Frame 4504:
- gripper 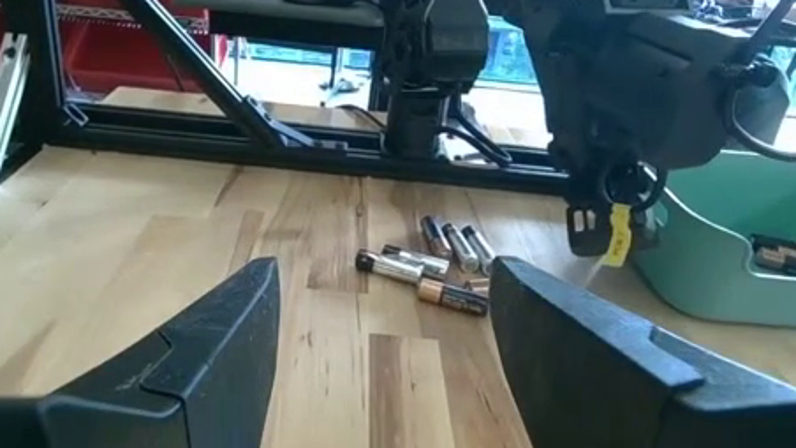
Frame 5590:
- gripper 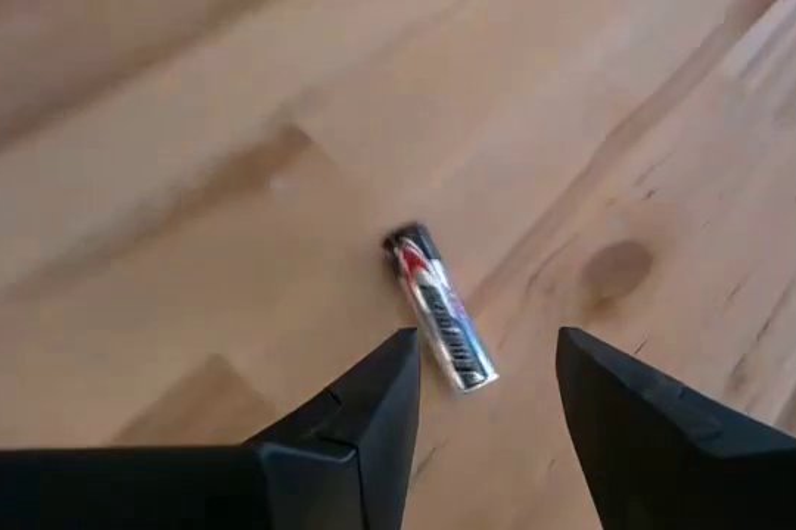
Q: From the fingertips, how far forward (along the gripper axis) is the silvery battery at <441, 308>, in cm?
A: about 2.4 centimeters
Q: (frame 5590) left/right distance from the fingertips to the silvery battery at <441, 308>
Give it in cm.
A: left: 1.3 centimeters
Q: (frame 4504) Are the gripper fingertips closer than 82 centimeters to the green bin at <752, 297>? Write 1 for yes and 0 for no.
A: 1
